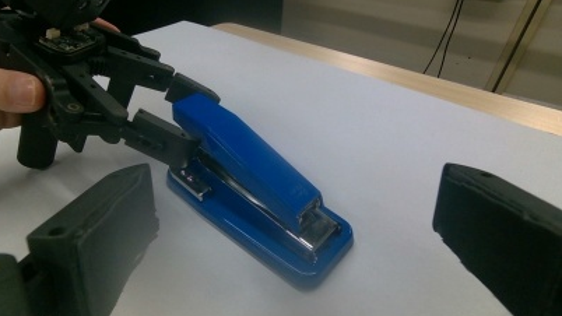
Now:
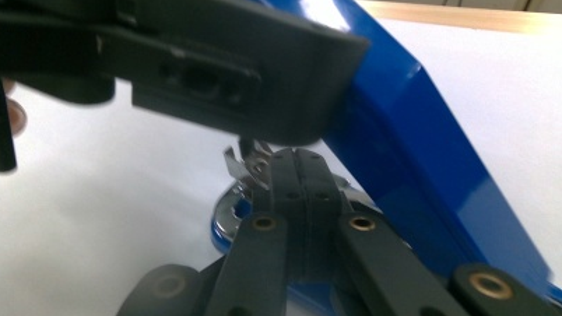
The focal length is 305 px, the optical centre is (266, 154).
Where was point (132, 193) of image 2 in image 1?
[120, 151]
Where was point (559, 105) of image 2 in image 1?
[413, 139]
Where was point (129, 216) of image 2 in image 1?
[115, 163]
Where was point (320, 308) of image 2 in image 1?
[216, 218]
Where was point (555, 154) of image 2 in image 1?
[394, 165]
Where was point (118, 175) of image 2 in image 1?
hidden
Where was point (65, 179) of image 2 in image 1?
hidden
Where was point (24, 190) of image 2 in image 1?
hidden
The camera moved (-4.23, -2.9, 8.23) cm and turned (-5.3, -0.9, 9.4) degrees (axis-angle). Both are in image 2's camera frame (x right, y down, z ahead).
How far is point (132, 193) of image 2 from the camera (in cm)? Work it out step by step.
Match in image 1: (120, 151)
Lens distortion: small
With the camera's turn undone = (120, 151) rotated by (5.3, 0.9, -9.4) degrees = (125, 146)
Parallax in y = 146 - 193 = -47 px
Pixels from centre = 146 - 154 = -8 px
Depth = (focal length · move down - pixels from centre · move ahead) / parallax = (305 · (-2.9) - (-8) · 8.23) / (-47) = (-884.5 - (-65.84)) / (-47) = -818.66 / (-47) = 17.4 cm
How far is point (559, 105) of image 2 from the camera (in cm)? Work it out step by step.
Match in image 1: (413, 139)
Lens distortion: small
With the camera's turn undone = (413, 139) rotated by (5.3, 0.9, -9.4) degrees = (414, 86)
Parallax in x = 414 - 559 = -145 px
Pixels from centre = 414 - 266 = 148 px
Depth = (focal length · move right - pixels from centre · move ahead) / parallax = (305 · (-4.23) - 148 · 8.23) / (-145) = (-1290.15 - 1218.04) / (-145) = -2508.19 / (-145) = 17.3 cm
